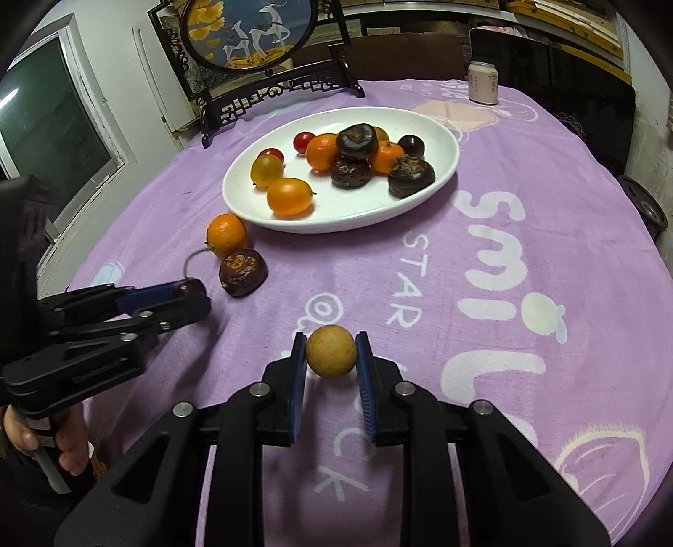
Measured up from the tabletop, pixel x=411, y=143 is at 3 centimetres.
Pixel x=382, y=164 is 2 centimetres above the tabletop.
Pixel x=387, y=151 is 3 centimetres above the tabletop.
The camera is 15 centimetres above the tabletop.
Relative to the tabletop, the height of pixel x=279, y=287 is 0 centimetres.
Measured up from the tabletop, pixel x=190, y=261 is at 0 centimetres.
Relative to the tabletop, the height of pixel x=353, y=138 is 5 centimetres.
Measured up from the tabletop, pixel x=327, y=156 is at 3 centimetres.
